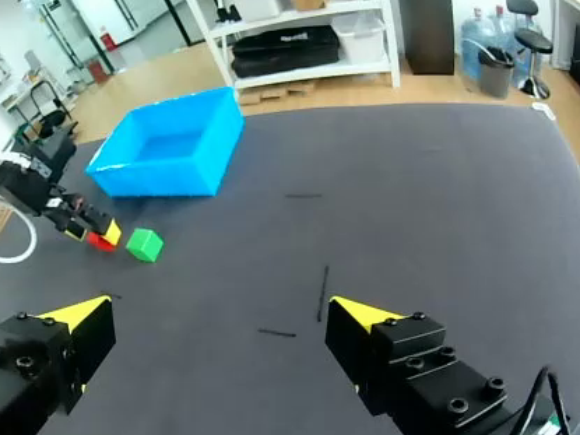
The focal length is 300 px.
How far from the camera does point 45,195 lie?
25.2 cm

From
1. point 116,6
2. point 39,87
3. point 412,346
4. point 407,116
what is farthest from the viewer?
point 116,6

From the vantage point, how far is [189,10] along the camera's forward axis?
2.827 metres

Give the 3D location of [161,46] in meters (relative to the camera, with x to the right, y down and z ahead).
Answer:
(-1.598, -2.257, 3.151)

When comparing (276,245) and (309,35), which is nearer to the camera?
(276,245)

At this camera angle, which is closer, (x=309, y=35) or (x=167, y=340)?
(x=167, y=340)

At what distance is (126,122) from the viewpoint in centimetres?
45.9

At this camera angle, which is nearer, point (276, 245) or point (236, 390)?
point (236, 390)

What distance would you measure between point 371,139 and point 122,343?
406mm

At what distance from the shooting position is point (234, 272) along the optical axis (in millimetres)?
314

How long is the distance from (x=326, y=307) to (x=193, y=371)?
0.467ft

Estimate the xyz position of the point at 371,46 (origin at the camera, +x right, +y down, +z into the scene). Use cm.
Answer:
(52.7, -98.3, 150.4)

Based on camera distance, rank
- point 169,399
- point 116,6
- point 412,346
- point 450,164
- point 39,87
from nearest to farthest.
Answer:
point 412,346, point 169,399, point 450,164, point 39,87, point 116,6

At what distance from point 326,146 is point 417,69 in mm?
1729

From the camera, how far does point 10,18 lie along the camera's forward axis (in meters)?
2.127

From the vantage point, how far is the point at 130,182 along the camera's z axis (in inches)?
15.42

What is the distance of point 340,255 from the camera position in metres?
0.298

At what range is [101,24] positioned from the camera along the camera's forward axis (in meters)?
2.825

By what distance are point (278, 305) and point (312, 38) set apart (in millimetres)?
1838

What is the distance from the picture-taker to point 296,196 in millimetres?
358

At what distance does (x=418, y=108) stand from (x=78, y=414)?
0.614 meters

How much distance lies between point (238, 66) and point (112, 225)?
5.695 feet

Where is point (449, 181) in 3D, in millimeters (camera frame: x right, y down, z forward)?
(193, -39, 317)
